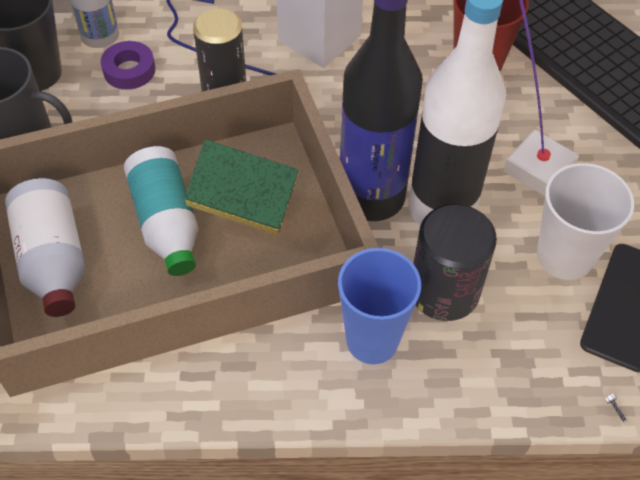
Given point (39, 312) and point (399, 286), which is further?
point (39, 312)

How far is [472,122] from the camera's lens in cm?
86.4

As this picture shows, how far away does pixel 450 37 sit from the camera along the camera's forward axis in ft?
3.884

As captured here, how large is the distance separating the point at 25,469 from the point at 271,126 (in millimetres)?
982

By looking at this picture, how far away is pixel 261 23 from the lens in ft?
3.918

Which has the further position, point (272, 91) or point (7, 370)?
point (272, 91)

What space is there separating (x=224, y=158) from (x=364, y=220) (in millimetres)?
156

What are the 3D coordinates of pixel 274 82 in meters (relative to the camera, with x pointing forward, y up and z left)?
(1.036, 0.175, 0.051)

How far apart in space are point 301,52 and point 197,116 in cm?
19.1

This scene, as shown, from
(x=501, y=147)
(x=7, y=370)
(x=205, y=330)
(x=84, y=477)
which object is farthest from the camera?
(x=84, y=477)

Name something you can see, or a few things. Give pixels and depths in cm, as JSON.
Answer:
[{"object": "cup", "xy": [585, 209], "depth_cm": 98.0}, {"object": "mug", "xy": [26, 101], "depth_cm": 99.2}]

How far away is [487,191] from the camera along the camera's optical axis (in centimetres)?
104.9

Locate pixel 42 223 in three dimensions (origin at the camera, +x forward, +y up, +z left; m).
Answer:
(0.936, 0.017, 0.279)

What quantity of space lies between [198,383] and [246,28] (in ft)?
1.623

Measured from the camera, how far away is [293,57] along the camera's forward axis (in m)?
1.161

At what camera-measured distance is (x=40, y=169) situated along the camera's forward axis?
1024mm

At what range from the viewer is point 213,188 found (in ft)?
3.088

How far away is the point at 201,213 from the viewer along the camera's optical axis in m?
1.024
